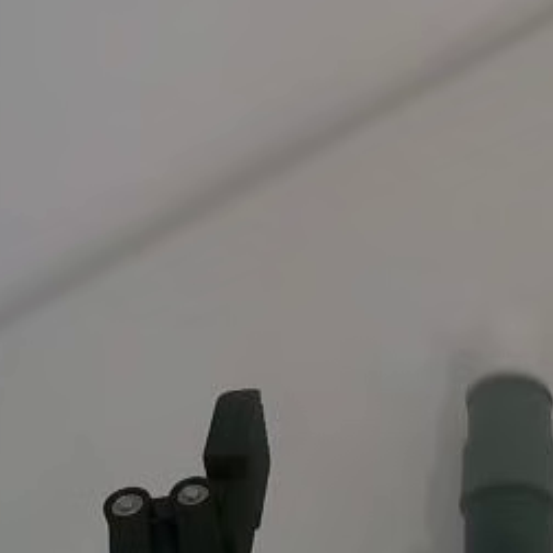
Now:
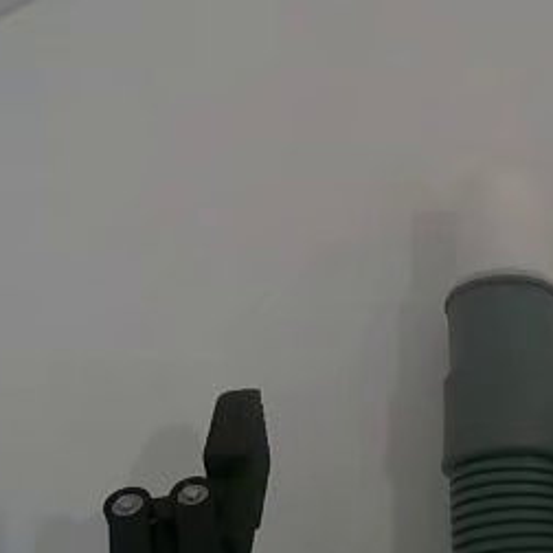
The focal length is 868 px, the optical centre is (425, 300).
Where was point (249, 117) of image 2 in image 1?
[335, 281]
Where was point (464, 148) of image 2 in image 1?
[485, 296]
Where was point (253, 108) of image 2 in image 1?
[338, 275]
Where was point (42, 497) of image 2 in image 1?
hidden
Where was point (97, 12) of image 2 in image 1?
[235, 218]
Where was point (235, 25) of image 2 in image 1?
[328, 222]
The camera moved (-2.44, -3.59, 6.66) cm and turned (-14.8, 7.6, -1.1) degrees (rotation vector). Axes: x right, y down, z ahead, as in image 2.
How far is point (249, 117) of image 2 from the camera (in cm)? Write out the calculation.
In image 1: (335, 281)
Lens distortion: small
Corrected for the turn = (335, 281) rotated by (14.8, -7.6, 1.1) degrees = (212, 44)
Disparity in y = 44 − 117 = -73 px
Pixels from centre = 44 − 300 = -256 px
Depth = (focal length × move down − pixels from centre × move ahead) ÷ disparity = (868 × (-3.59) − (-256) × 6.66) ÷ (-73) = (-3116.12 − (-1704.96)) ÷ (-73) = -1411.16 ÷ (-73) = 19.3 cm
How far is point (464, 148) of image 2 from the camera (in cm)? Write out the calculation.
In image 1: (485, 296)
Lens distortion: small
Corrected for the turn = (485, 296) rotated by (14.8, -7.6, 1.1) degrees = (371, 66)
Disparity in x = 371 − 464 = -93 px
Pixels from centre = 371 − 425 = -54 px
Depth = (focal length × move right − pixels from centre × move ahead) ÷ disparity = (868 × (-2.44) − (-54) × 6.66) ÷ (-93) = (-2117.92 − (-359.64)) ÷ (-93) = -1758.28 ÷ (-93) = 18.9 cm
